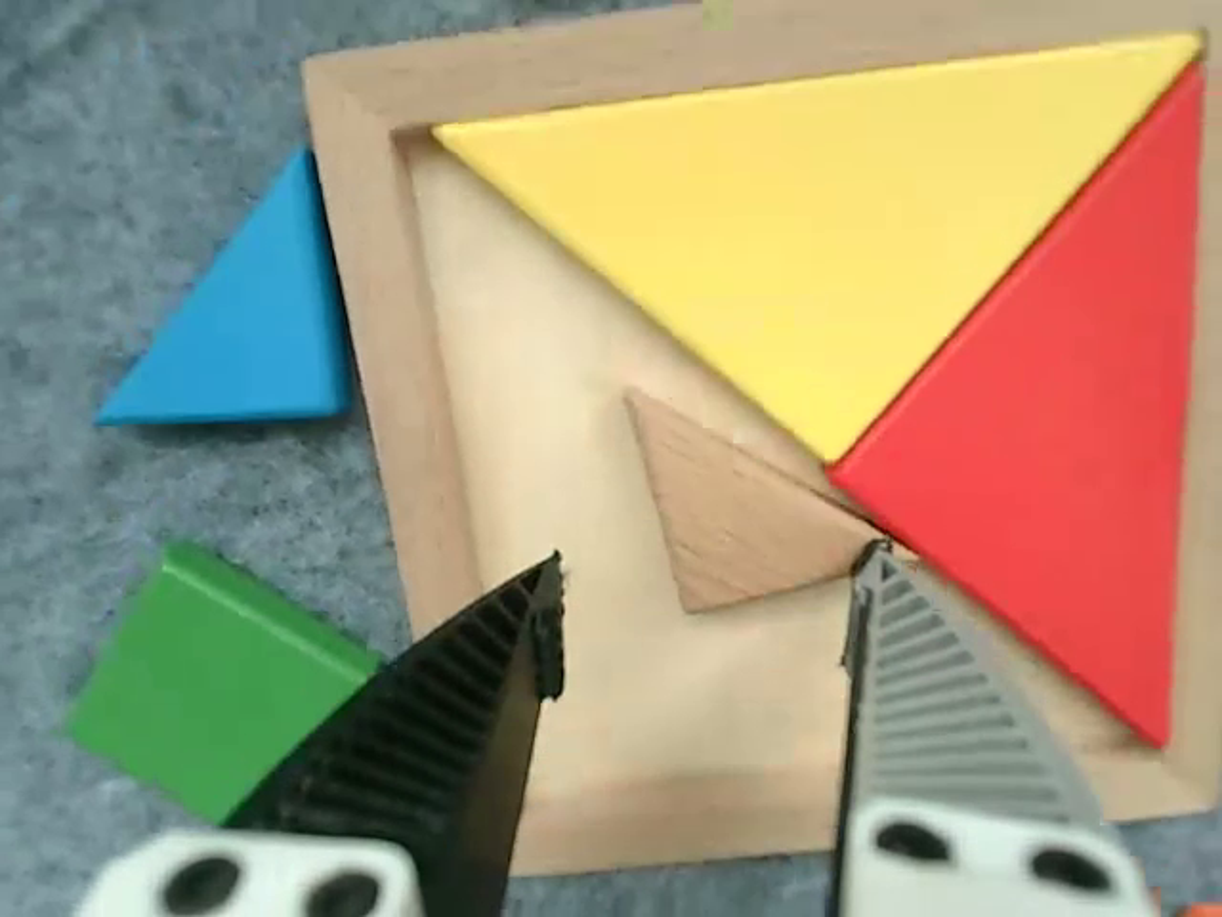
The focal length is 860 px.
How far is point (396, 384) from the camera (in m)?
0.117
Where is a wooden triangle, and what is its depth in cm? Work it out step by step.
Position in the image: (734, 514)
Edges: (680, 599), (757, 456)
Apparent size = sqrt((757 - 680)^2 + (599 - 456)^2) = 162 px
True size ≈ 2.5 cm
Depth = focal length * true size / apparent size = 860 * 2.5 / 162 = 13.3 cm
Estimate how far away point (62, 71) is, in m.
0.115
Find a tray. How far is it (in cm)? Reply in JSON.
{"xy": [571, 75], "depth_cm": 10.7}
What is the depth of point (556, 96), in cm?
10.8
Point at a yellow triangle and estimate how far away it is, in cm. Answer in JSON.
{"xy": [823, 209], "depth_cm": 11.0}
